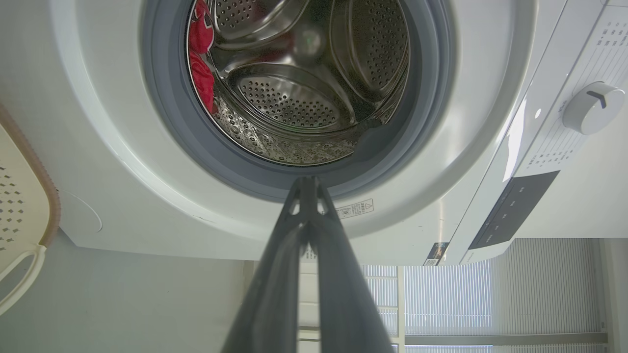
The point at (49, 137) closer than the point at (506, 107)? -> No
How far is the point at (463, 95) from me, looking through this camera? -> 0.28 m
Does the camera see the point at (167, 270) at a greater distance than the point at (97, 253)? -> Yes
